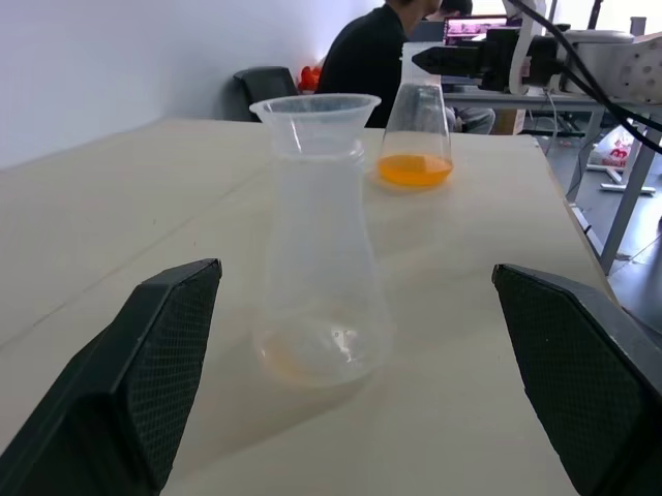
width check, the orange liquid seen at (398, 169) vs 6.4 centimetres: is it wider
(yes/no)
No.
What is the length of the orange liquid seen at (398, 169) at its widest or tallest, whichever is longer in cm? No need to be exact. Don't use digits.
Eight centimetres.
